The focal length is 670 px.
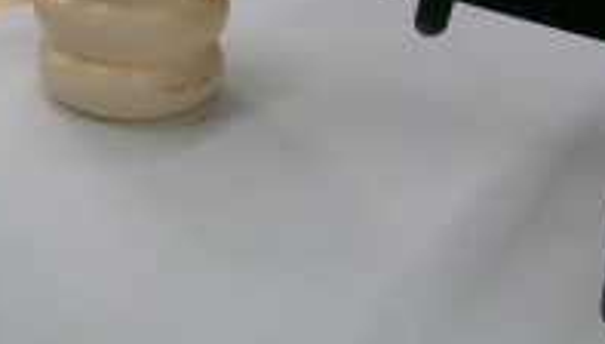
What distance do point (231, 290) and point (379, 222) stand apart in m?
0.08

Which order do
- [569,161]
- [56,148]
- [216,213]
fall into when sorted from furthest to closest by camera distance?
[569,161] > [56,148] > [216,213]

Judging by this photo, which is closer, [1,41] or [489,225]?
[489,225]

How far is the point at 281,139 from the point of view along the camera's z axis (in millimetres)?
348

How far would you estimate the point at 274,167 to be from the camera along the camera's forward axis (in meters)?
0.32

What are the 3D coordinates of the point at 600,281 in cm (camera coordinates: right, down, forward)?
(11.9, 4.4, 28.7)

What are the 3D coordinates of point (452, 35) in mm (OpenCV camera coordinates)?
(113, -105, 525)

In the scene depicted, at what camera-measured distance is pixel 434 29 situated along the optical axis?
23.5cm

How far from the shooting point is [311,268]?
264 mm

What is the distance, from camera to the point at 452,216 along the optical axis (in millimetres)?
311

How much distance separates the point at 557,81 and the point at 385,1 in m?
0.17

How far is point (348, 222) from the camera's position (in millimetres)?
293

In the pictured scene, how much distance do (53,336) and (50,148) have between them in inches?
4.79

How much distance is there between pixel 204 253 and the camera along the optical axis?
26.0 centimetres

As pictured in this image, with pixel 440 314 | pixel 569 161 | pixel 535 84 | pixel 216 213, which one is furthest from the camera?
pixel 535 84

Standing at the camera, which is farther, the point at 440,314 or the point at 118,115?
the point at 118,115

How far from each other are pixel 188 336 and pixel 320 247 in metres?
0.07

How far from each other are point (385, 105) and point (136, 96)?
150mm

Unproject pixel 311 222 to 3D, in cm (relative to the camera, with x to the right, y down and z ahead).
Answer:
(0.3, 2.2, 28.9)

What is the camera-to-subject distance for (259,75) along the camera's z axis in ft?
1.35

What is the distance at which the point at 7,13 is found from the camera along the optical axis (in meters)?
0.45

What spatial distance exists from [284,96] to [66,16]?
135mm

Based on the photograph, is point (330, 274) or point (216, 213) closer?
point (330, 274)
